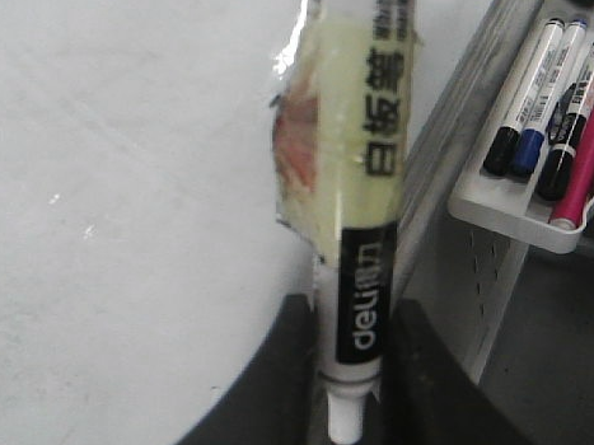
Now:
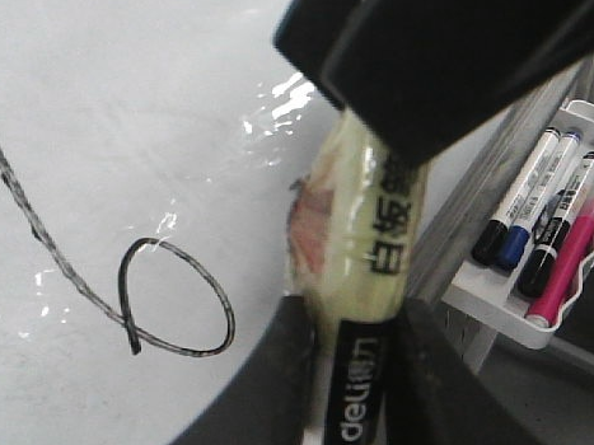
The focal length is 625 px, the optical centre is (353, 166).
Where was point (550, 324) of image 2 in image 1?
[576, 226]
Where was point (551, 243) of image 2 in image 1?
[567, 141]
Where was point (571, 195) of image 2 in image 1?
[584, 86]
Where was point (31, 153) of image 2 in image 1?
out of view
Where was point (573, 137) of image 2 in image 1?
[579, 25]
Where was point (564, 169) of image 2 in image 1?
[573, 61]
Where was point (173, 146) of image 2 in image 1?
[100, 91]
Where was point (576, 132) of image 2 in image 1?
[582, 19]
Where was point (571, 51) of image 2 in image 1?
moved
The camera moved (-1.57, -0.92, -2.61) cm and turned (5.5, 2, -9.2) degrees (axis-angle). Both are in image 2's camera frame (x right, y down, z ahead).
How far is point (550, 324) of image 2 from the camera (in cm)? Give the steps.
Same point in image 1: (576, 226)
Lens distortion: small
Corrected for the turn = (576, 226) rotated by (-5.5, -2, 9.2) degrees = (538, 320)
Shift in x = 538 - 550 = -12 px
Pixels from centre = 538 - 353 = 185 px
Depth = (focal length * move right - pixels from centre * move ahead) / shift = (625 * (-1.57) - 185 * (-2.61)) / (-12) = (-981.25 - (-482.85)) / (-12) = -498.4 / (-12) = 41.5 cm
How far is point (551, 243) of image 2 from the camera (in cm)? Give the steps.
Same point in image 1: (567, 141)
Lens distortion: small
Corrected for the turn = (567, 141) rotated by (-5.5, -2, 9.2) degrees = (540, 233)
Shift in x = 540 - 551 = -11 px
Pixels from centre = 540 - 353 = 187 px
Depth = (focal length * move right - pixels from centre * move ahead) / shift = (625 * (-1.57) - 187 * (-2.61)) / (-11) = (-981.25 - (-488.07)) / (-11) = -493.18 / (-11) = 44.8 cm
